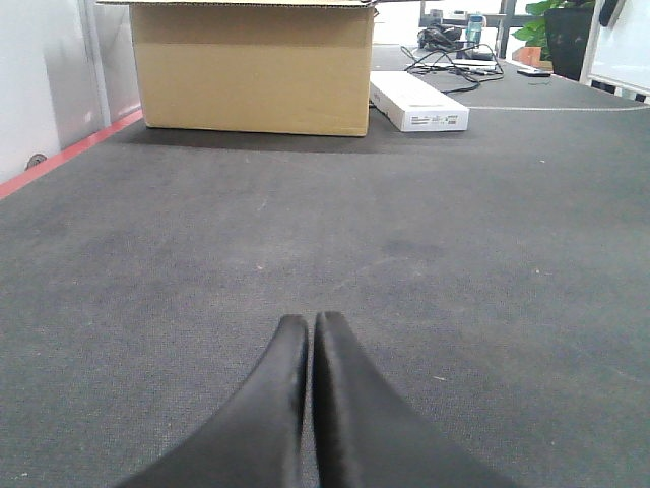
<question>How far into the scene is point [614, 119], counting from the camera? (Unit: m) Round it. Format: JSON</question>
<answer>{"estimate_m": 1.17}</answer>
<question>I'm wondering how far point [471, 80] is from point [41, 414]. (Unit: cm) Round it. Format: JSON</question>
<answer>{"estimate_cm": 165}</answer>
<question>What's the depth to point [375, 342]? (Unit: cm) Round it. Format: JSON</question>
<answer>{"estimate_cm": 40}</answer>
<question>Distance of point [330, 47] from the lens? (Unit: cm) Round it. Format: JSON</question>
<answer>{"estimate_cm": 93}</answer>
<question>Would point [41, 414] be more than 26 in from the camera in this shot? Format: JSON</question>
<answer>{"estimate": false}</answer>
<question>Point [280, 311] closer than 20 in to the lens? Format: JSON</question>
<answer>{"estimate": true}</answer>
